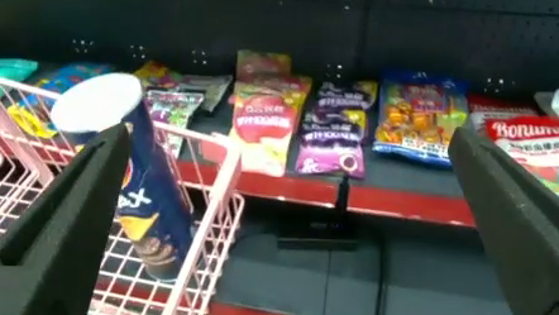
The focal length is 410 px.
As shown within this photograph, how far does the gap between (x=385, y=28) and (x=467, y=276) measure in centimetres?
61.2

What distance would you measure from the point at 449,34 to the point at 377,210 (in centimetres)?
36.6

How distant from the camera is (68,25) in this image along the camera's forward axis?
2.865 ft

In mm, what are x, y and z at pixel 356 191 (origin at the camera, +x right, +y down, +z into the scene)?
(121, 55, 654)

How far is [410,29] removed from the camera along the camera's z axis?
0.773 meters

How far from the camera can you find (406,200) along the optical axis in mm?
648

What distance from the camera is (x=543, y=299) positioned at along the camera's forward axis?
86 millimetres

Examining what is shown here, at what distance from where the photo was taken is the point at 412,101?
29.35 inches

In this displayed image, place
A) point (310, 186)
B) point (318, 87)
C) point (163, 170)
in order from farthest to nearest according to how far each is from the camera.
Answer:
point (318, 87)
point (310, 186)
point (163, 170)

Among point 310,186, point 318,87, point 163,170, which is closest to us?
point 163,170

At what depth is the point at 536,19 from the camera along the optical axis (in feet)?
2.396

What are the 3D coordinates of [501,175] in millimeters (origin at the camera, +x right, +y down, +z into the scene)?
(55, 4, 104)

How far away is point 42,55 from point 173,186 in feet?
2.525

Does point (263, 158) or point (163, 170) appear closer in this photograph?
point (163, 170)

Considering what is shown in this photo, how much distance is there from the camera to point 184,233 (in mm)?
401

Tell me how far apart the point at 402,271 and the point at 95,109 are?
0.863 m

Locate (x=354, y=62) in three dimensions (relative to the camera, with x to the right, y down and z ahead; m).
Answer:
(0.152, -0.190, 0.835)

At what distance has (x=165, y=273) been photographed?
413 millimetres

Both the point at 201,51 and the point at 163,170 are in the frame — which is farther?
the point at 201,51

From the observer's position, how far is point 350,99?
2.563 feet

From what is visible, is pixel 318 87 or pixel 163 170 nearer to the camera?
pixel 163 170

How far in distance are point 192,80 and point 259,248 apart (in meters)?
0.440

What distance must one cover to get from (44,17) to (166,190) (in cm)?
72.9
